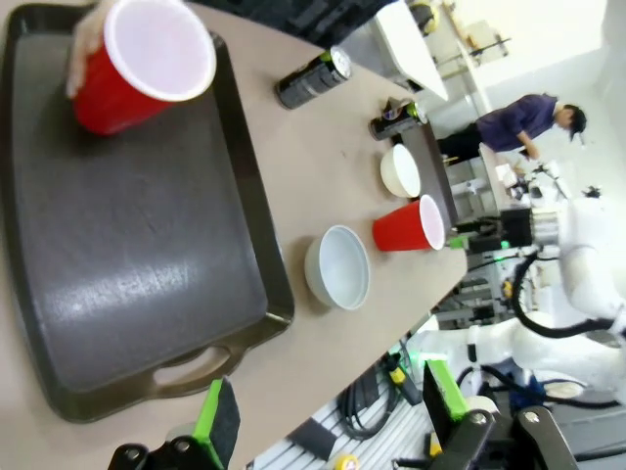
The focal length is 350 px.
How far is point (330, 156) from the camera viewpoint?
1.899ft

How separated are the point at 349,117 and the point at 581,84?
377.9 cm

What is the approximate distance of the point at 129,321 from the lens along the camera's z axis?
27.7 cm

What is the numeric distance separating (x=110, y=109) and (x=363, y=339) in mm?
471

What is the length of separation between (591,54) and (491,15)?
111.0 cm

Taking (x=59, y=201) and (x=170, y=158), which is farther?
(x=170, y=158)

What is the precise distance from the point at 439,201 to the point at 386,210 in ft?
1.152

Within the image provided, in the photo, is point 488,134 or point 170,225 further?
point 488,134

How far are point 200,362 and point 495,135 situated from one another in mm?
2527

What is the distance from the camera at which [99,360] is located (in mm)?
246

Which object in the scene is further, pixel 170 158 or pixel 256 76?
pixel 256 76

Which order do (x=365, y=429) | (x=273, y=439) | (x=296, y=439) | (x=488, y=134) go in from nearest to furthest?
(x=273, y=439) < (x=296, y=439) < (x=365, y=429) < (x=488, y=134)

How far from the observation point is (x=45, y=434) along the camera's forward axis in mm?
190

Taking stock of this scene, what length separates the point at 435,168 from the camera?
997mm

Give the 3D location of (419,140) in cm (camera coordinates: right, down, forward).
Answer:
(30.1, -28.2, 94.7)

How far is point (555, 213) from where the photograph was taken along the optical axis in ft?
1.835

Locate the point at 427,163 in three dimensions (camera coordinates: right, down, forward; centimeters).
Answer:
(32.8, -22.0, 96.0)

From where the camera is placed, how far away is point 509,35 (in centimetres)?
268.6

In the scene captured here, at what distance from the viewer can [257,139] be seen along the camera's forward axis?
454 mm

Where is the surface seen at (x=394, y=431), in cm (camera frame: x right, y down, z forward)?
(21.2, 49.4, 81.3)

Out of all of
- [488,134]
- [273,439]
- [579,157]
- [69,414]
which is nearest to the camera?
[69,414]

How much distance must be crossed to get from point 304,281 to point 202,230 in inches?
6.44

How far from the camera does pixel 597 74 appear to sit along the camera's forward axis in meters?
2.582
